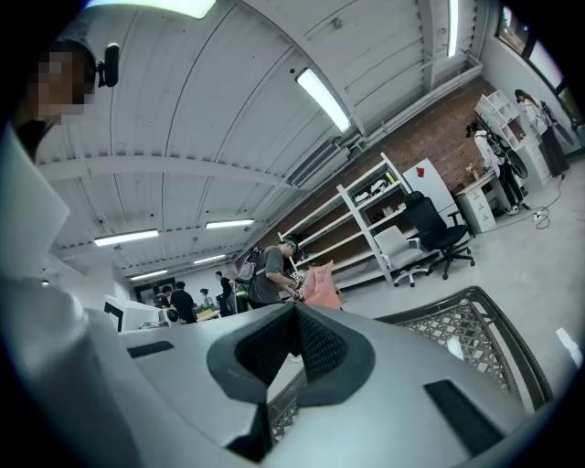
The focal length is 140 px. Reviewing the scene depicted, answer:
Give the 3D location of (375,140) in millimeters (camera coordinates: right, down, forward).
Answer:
(1701, -1987, 2327)

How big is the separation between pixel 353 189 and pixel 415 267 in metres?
1.82

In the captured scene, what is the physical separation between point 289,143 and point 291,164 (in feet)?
1.89

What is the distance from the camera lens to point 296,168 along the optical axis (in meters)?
2.79

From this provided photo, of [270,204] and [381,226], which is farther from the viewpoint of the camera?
[270,204]

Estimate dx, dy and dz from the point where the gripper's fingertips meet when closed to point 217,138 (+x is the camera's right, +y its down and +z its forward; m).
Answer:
(-1.041, -1.359, 1.399)

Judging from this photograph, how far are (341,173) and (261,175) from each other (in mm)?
1896

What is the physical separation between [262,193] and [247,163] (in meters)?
1.07

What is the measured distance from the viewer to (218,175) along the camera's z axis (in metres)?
1.87

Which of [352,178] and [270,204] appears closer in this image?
[352,178]

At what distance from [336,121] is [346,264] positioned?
255.2 centimetres

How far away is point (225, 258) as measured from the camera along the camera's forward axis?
5279 mm

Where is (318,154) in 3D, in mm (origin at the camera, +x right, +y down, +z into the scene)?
(474, -1584, 2465)

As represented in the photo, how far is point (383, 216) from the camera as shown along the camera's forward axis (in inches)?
90.34

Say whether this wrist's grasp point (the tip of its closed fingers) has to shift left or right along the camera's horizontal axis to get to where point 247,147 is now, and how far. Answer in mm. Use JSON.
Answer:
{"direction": "left", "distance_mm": 729}

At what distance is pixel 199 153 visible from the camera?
1.56 meters

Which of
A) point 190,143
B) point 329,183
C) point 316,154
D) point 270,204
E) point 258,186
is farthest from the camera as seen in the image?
point 270,204

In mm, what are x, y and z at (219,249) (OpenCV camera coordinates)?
(-2877, 595, 4935)

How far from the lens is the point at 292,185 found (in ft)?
10.00

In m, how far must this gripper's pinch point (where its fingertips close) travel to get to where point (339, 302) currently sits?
1.80

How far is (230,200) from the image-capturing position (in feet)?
9.53

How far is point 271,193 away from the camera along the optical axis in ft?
10.30

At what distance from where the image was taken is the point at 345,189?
2.48 m

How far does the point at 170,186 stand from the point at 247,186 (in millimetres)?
1460

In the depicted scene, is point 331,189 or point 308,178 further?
point 331,189

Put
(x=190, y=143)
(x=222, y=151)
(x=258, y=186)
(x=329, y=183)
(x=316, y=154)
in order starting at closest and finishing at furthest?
(x=190, y=143)
(x=222, y=151)
(x=316, y=154)
(x=258, y=186)
(x=329, y=183)

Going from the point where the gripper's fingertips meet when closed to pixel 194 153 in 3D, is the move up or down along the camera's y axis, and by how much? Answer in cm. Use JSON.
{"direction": "up", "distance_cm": 119.1}
